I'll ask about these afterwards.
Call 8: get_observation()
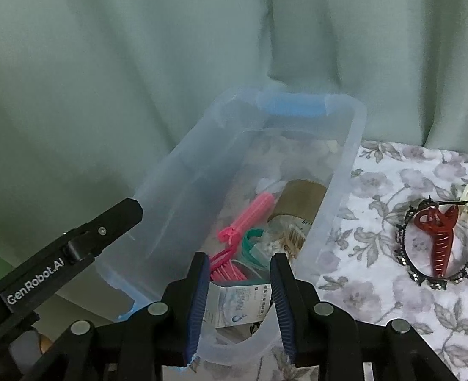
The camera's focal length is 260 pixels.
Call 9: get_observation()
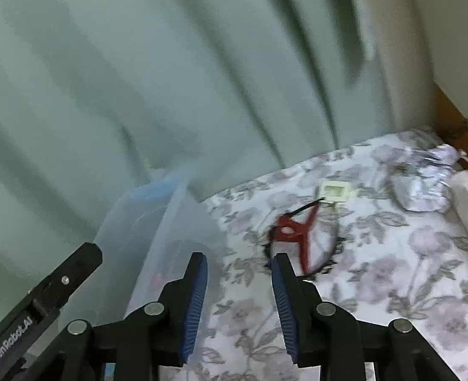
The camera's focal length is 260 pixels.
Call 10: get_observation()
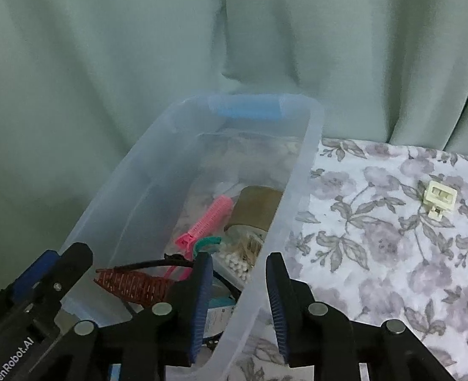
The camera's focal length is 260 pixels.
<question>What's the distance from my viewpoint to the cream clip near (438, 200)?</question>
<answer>28.9 centimetres</answer>
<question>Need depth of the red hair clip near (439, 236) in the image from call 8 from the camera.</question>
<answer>25.9 centimetres</answer>
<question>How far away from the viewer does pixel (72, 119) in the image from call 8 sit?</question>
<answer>26.5 centimetres</answer>
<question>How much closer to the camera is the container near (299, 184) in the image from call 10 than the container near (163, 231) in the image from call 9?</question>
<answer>12.6 centimetres</answer>
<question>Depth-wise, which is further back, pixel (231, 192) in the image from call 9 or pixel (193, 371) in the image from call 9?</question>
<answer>Pixel (231, 192) in the image from call 9</answer>
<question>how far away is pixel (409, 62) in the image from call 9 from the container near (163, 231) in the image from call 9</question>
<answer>45.6 centimetres</answer>
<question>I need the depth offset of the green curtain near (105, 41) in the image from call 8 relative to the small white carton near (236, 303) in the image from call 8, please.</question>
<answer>3.8 centimetres</answer>
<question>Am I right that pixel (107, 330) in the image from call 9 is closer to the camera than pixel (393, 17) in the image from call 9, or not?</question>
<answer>Yes</answer>
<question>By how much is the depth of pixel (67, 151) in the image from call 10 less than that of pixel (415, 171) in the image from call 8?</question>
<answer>7.5 centimetres</answer>
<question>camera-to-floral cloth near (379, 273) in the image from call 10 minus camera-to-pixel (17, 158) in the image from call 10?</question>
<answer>5.4 centimetres</answer>
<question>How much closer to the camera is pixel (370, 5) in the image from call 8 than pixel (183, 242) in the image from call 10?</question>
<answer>13.5 centimetres</answer>
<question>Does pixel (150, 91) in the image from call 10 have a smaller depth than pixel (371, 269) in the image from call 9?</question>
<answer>No</answer>
